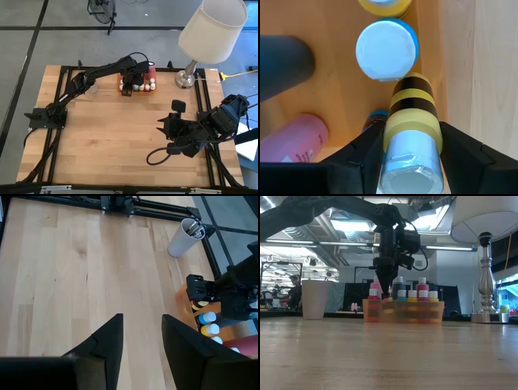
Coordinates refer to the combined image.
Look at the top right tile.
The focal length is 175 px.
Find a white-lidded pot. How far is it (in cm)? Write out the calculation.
Location: (385, 49)
Opposite edges: (387, 18), (387, 80)
Size in the image = 80 - 18 = 62 px
Physical size ≈ 2.7 cm
Distance = focal length × physical size / size in the image = 175 × 2.7 / 62 = 7.6 cm
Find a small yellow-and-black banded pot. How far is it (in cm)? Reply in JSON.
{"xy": [412, 116], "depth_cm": 8.7}
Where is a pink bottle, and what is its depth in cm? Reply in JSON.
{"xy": [290, 145], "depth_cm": 15.6}
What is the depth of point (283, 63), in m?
0.141
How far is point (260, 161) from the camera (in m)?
0.133
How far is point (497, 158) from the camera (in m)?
0.062
